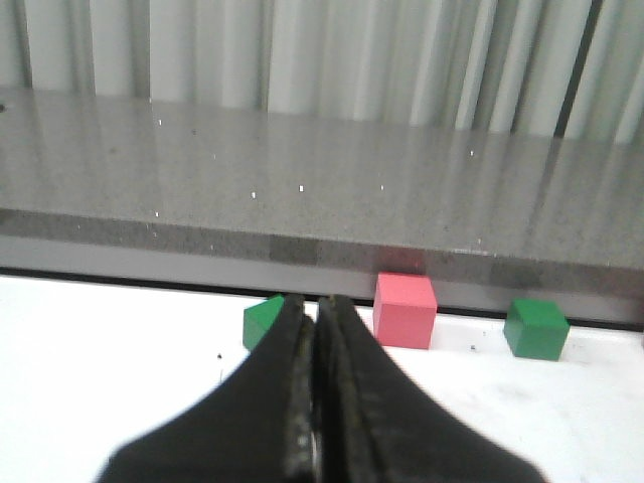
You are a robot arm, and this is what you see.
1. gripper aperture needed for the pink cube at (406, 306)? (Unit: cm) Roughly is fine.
6 cm
